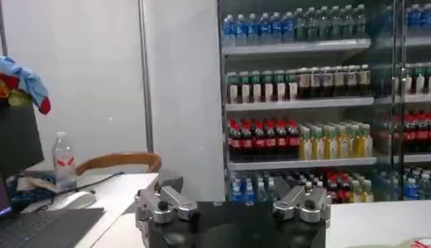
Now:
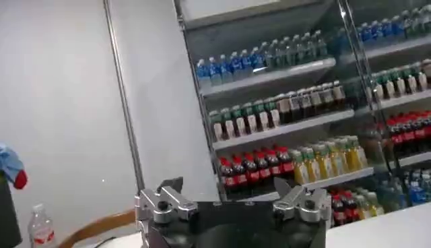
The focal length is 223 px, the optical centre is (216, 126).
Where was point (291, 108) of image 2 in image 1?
[311, 84]
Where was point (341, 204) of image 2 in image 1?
[335, 185]
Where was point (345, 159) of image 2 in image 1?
[351, 145]
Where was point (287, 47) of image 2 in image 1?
[323, 18]
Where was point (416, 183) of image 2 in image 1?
[413, 180]
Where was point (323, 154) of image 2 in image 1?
[331, 136]
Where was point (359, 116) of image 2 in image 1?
[378, 105]
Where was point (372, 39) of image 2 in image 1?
[419, 25]
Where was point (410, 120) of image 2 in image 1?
[428, 120]
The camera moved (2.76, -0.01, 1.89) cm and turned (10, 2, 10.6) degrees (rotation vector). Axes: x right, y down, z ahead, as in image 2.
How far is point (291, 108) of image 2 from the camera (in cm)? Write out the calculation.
In image 1: (311, 84)
Lens distortion: small
Without the rotation = (311, 84) rotated by (-10, -2, -10.6) degrees = (294, 108)
Shift in x = 294 − 291 = 3 px, too small to triangulate
Depth by eye ≈ 138.2 cm
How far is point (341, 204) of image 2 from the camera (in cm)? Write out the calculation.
In image 1: (335, 185)
Lens distortion: small
Without the rotation = (335, 185) rotated by (-10, -2, -10.6) degrees = (344, 204)
Shift in x = 344 − 341 = 3 px, too small to triangulate
Depth by eye ≈ 128.2 cm
